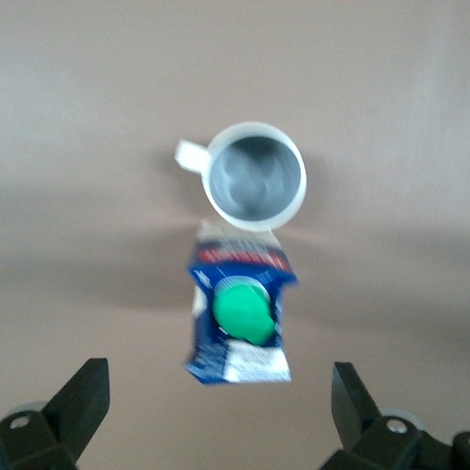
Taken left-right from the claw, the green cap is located 7 mm right.
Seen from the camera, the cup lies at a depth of 391 mm.
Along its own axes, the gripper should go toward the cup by 17 mm right and 114 mm up.
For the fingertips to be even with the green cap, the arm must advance 77 mm.
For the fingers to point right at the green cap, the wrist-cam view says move up.
